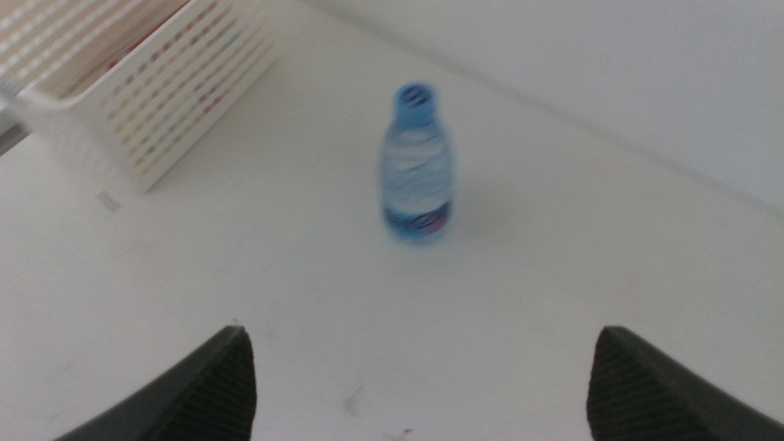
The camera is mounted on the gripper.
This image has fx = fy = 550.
How far ahead of the fingertips is the bottle located at [418, 167], measured along the gripper's pointing direction?
Answer:
about 0.322 m
